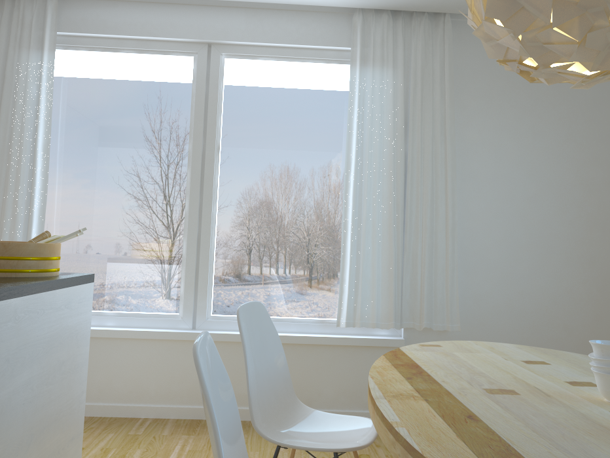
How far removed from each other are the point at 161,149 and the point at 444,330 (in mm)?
2227

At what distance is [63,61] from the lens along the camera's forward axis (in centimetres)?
387

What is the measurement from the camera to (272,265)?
12.8ft

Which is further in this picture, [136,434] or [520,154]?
[520,154]

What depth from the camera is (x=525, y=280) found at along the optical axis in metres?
3.86

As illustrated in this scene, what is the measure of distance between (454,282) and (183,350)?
1795mm

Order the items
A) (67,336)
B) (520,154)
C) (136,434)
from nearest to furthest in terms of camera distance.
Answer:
(67,336) < (136,434) < (520,154)

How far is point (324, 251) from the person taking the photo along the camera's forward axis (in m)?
3.90

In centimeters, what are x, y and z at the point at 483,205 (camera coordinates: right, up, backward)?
(119, 16, -386)

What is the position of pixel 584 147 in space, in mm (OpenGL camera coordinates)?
(1902, 556, -3905)

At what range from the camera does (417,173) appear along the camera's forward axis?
12.4ft

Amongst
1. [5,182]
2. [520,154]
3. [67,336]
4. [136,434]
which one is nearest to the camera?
[67,336]

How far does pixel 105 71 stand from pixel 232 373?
2.18m

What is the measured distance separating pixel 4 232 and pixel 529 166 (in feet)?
11.2

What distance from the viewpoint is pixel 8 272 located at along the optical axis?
2.31 metres

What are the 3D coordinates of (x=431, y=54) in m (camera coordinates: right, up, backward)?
(0.85, 1.17, -3.83)

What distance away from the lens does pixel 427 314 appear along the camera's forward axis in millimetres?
3698

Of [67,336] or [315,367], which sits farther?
[315,367]

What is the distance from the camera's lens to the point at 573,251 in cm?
388

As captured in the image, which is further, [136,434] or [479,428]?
[136,434]

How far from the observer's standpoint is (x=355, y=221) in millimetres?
3751

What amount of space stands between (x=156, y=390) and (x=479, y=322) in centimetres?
213

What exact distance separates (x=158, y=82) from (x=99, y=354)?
71.8 inches
